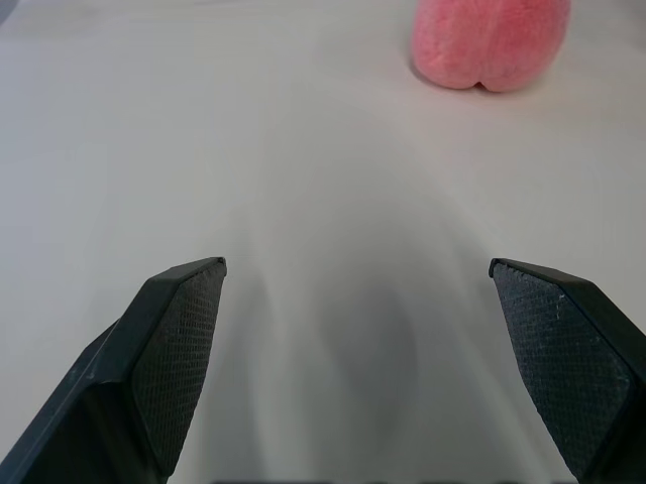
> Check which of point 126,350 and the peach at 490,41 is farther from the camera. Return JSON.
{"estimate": "peach at 490,41"}
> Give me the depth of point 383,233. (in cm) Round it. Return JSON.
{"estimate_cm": 14}
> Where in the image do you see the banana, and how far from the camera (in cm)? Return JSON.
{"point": null, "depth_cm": null}
